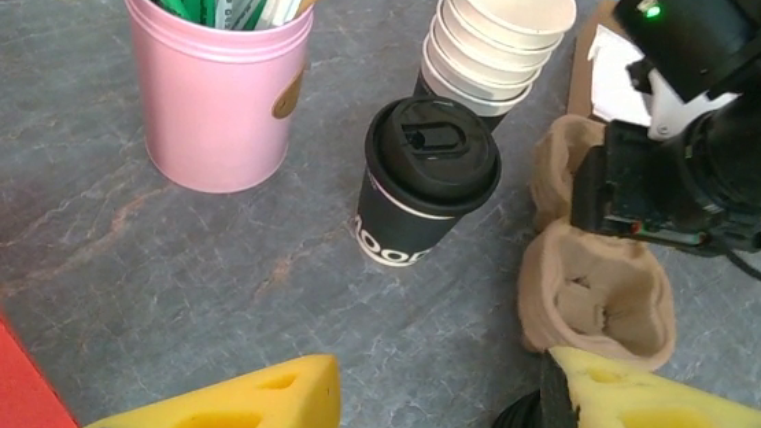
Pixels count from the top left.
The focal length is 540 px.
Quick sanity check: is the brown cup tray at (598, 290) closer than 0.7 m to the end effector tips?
yes
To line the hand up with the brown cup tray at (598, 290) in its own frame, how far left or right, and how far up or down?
right 0.125 m; down 0.190 m
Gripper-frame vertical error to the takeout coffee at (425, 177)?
down 0.065 m
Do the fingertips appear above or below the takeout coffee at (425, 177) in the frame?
below
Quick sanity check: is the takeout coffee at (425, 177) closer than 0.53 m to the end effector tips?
yes
